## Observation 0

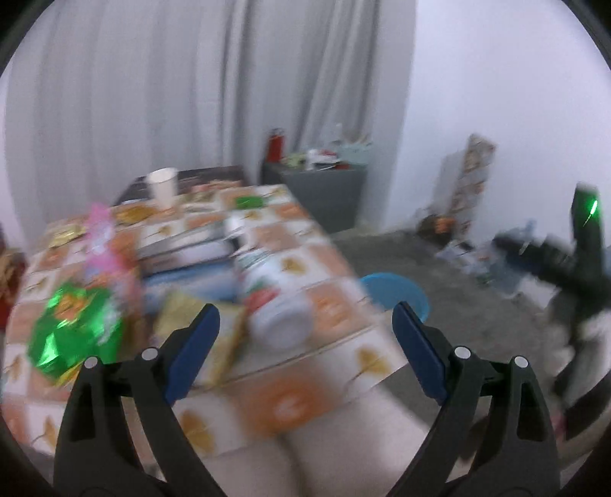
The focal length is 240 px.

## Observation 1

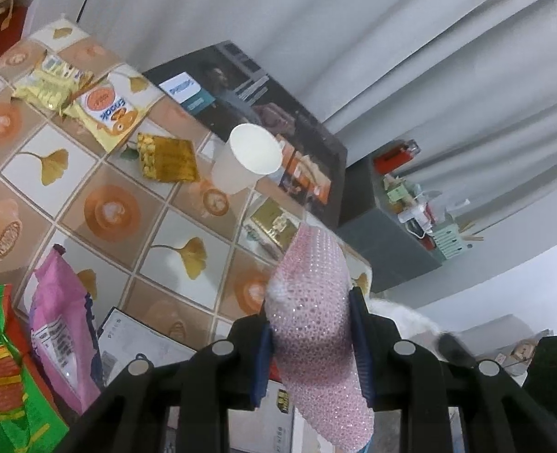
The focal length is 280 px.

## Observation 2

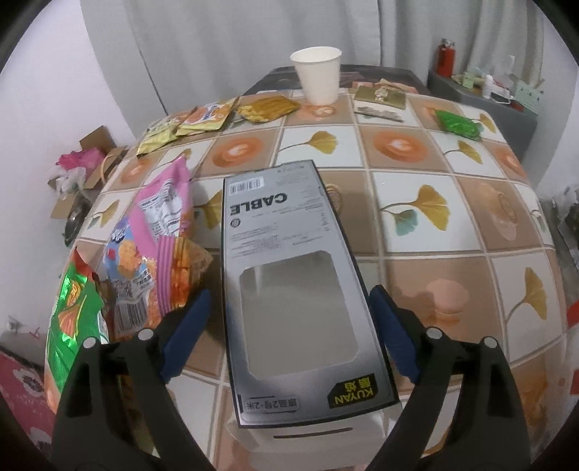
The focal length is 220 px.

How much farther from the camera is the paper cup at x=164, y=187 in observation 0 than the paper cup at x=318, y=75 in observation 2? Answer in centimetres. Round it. 20 centimeters
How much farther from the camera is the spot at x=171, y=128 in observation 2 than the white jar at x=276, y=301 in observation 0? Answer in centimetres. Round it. 11 centimeters
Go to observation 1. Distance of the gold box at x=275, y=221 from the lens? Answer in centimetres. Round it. roughly 39 centimeters
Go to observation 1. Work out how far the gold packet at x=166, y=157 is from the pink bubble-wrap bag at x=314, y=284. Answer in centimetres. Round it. roughly 30 centimeters
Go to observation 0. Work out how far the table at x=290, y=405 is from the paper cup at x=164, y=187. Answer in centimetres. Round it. roughly 50 centimeters
